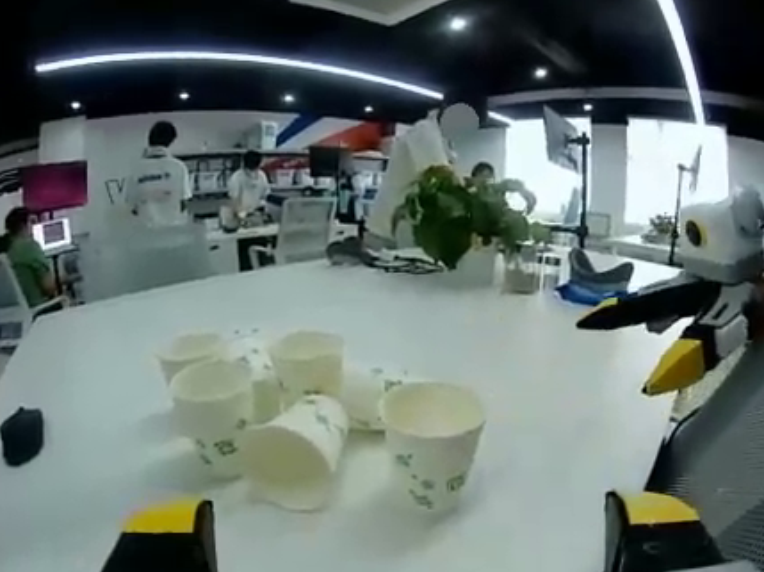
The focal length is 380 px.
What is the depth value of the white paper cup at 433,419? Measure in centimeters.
roughly 27.0 centimeters
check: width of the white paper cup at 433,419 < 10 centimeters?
yes
